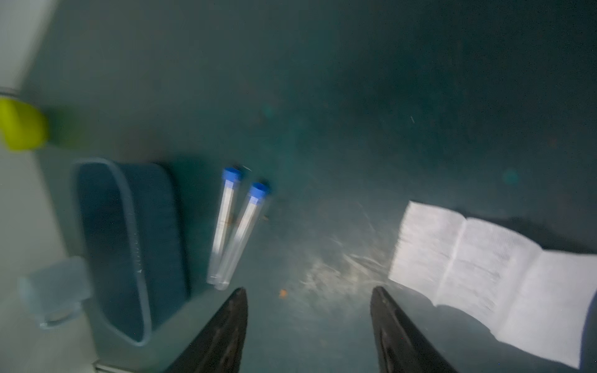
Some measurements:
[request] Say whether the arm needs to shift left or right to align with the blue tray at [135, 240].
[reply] left
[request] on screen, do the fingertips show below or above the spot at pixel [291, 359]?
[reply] above
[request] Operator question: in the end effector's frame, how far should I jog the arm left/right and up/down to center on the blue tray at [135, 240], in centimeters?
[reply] left 20.9 centimeters; down 8.5 centimeters
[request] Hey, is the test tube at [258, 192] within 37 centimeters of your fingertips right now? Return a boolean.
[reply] true
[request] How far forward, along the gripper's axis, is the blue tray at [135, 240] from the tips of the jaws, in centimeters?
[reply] approximately 13.5 centimeters
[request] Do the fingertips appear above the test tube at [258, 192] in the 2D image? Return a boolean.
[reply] false
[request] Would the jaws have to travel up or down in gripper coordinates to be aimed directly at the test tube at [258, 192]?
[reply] down
